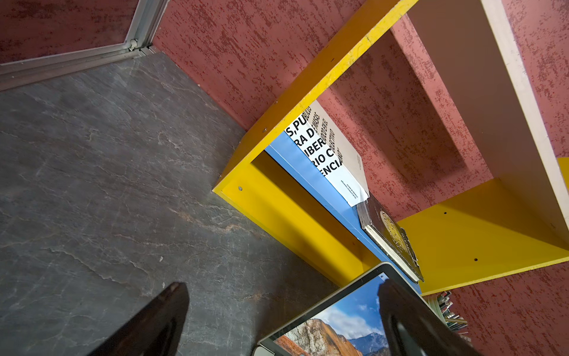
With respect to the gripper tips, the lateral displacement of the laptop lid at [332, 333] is seven centimetres right.
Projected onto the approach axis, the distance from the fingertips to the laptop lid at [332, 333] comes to nine centimetres.
